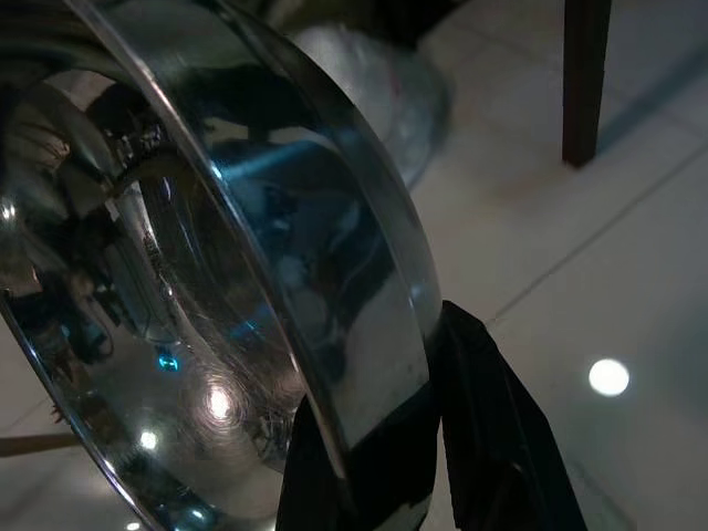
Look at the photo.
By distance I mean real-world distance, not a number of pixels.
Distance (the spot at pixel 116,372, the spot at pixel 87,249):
2in
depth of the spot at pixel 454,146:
39in
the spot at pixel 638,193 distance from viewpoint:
31in
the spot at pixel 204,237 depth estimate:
6in
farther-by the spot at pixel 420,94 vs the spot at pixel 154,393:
32in
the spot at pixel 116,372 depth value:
7in
